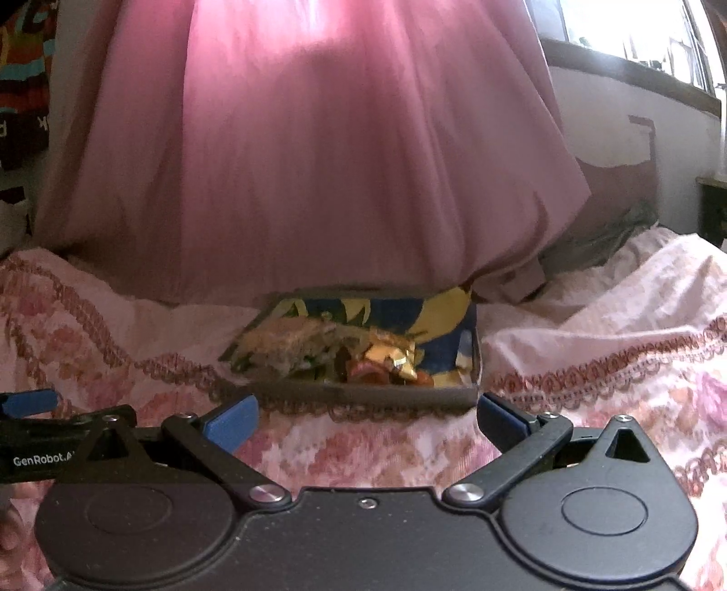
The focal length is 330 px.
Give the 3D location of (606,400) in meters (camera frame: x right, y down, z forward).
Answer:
(0.289, 0.103, 0.329)

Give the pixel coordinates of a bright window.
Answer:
(635, 37)

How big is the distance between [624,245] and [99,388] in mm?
1019

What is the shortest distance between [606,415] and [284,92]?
0.807 meters

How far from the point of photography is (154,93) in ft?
1.966

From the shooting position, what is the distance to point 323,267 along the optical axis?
70.8 centimetres

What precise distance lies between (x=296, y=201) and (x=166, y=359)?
16.72 inches

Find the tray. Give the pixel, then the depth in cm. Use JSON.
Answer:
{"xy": [364, 395], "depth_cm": 38.9}

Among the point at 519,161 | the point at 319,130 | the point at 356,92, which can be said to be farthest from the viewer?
the point at 319,130

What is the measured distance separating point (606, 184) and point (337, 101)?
2.130 feet

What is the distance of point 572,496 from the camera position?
1.99 inches

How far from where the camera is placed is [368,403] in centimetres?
39.5

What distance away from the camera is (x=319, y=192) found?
0.687 meters

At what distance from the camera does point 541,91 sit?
481 mm

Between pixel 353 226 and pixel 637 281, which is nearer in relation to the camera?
pixel 637 281

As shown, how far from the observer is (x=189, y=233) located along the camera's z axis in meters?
0.734

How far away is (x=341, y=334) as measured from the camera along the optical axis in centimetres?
55.0

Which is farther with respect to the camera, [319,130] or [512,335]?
[319,130]

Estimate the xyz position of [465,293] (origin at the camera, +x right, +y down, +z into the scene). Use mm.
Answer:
(164, -35, 555)
